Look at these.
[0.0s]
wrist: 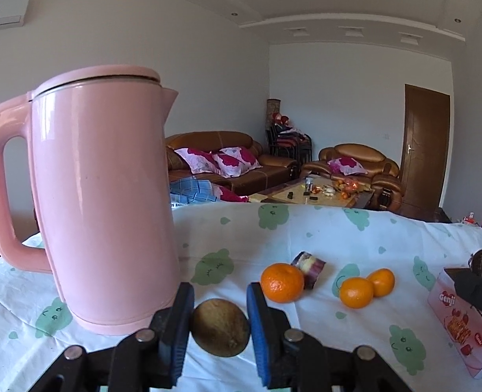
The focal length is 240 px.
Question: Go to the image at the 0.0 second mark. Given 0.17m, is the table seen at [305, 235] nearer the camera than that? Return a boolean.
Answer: False

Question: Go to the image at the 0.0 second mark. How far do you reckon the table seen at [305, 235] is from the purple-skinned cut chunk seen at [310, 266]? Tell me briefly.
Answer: I'd say 0.07m.

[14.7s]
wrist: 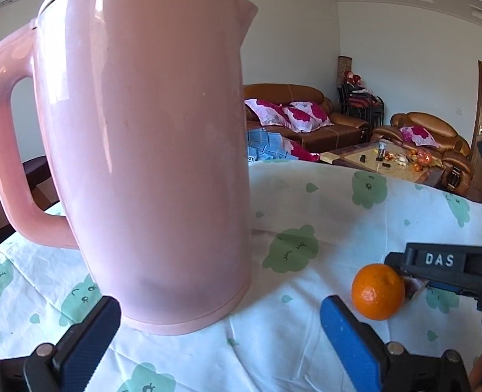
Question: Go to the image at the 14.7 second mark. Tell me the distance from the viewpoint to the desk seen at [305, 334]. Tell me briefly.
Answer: It's about 0.15m away.

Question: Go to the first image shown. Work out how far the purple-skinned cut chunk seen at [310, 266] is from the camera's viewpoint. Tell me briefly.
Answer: I'd say 0.26m.

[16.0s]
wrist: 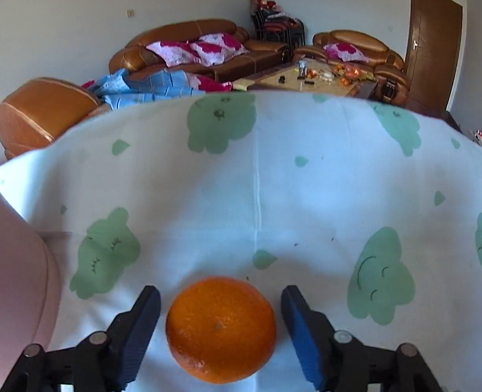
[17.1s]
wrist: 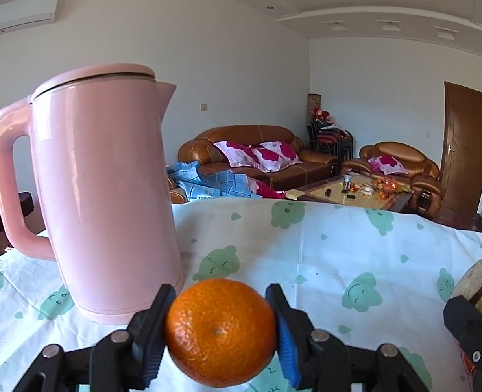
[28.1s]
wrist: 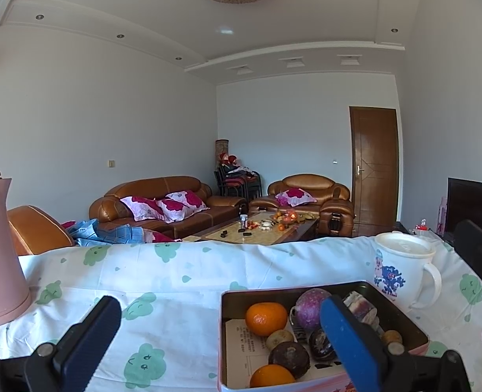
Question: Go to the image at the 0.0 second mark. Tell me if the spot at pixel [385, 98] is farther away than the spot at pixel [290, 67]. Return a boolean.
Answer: False

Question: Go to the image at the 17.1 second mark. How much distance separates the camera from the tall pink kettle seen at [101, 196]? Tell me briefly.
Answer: The depth is 0.16m.

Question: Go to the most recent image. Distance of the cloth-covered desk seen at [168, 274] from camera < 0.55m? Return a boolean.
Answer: True

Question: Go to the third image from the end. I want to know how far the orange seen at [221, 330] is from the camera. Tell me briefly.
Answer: 0.08m, roughly.

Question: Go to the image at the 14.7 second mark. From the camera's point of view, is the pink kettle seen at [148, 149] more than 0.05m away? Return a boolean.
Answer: True

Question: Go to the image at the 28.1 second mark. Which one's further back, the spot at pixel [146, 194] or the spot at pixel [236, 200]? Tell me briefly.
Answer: It's the spot at pixel [236, 200].

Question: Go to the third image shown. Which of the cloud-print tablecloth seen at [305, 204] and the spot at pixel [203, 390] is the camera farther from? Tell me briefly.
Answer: The cloud-print tablecloth seen at [305, 204] is the more distant one.

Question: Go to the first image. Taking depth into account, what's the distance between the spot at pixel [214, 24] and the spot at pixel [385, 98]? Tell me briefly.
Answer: Straight line: 3.03m.

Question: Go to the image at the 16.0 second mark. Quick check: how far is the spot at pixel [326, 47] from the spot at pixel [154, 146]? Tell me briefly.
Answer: Best guess: 3.42m.

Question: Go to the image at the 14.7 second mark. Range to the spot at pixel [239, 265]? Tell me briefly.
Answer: I'd estimate 0.17m.

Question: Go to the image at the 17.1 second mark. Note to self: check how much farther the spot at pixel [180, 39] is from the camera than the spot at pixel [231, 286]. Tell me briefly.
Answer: Roughly 2.20m farther from the camera.

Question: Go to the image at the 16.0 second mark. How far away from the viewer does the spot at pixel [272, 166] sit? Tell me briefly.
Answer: It's 0.14m away.

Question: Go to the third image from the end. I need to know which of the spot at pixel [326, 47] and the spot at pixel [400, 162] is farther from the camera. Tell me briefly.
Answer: The spot at pixel [326, 47] is further away.

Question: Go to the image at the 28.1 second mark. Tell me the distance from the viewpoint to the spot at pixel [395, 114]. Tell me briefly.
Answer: Approximately 3.52m.

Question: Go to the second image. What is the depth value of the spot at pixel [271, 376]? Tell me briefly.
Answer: 0.12m.

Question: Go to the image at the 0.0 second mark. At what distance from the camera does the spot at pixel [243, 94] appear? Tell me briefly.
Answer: 3.83m, roughly.

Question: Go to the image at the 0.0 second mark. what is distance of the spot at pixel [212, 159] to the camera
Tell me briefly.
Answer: Roughly 2.53m.

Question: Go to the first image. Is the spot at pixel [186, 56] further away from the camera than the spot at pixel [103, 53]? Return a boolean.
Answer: True

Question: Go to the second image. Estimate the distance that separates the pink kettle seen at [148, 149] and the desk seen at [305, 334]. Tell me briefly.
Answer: approx 0.15m

